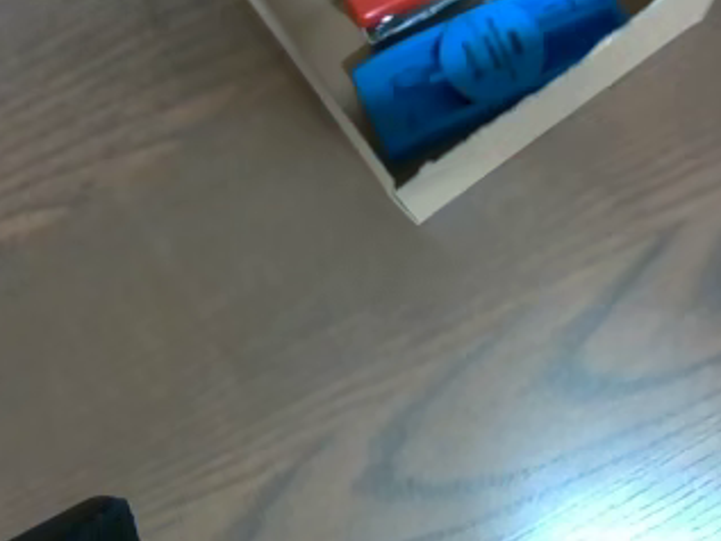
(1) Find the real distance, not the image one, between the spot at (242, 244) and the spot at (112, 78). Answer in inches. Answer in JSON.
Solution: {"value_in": 4.8}
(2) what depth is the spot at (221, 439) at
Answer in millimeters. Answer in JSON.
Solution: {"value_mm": 413}
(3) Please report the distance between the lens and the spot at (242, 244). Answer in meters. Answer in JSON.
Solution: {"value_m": 0.420}
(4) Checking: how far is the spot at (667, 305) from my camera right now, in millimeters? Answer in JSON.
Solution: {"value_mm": 375}
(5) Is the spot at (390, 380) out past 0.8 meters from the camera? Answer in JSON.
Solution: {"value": false}
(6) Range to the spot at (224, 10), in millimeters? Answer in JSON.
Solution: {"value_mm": 433}
